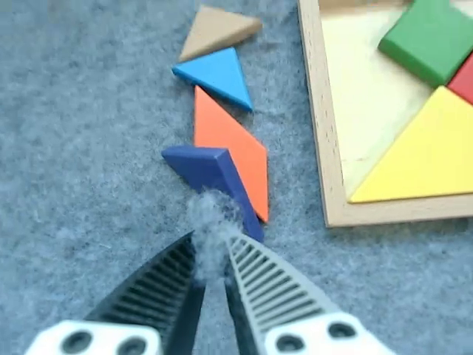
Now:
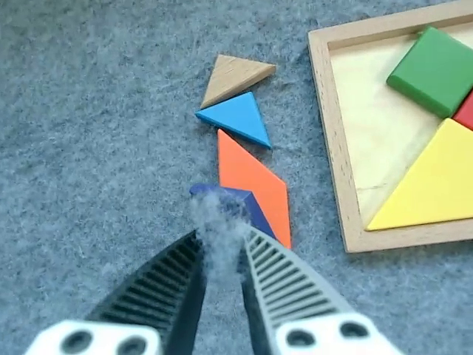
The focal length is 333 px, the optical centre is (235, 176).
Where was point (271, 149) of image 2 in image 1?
[252, 113]
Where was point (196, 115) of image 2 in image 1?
[173, 70]
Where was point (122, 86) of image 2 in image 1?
[93, 36]
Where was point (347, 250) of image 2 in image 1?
[328, 224]
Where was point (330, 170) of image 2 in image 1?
[314, 138]
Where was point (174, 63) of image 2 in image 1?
[151, 14]
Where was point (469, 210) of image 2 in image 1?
[459, 186]
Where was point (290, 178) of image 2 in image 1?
[271, 146]
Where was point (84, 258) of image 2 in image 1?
[40, 223]
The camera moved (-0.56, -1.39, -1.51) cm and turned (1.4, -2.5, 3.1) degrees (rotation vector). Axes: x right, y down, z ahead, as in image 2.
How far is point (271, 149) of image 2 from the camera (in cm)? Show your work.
In image 1: (252, 113)
Lens distortion: small
Corrected for the turn = (252, 113) rotated by (-1.4, 2.5, -3.1) degrees = (263, 120)
Parallax in y = 120 - 149 = -29 px
Pixels from centre = 120 - 176 = -56 px
Depth = (focal length × move down - pixels from centre × move ahead) / parallax = (333 × (-1.39) - (-56) × (-1.51)) / (-29) = (-462.87 - 84.56) / (-29) = -547.43 / (-29) = 18.9 cm
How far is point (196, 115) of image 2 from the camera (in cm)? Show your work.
In image 1: (173, 70)
Lens distortion: small
Corrected for the turn = (173, 70) rotated by (-1.4, 2.5, -3.1) degrees = (183, 83)
Parallax in y = 83 - 115 = -32 px
Pixels from centre = 83 - 176 = -93 px
Depth = (focal length × move down - pixels from centre × move ahead) / parallax = (333 × (-1.39) - (-93) × (-1.51)) / (-32) = (-462.87 - 140.43) / (-32) = -603.3 / (-32) = 18.9 cm
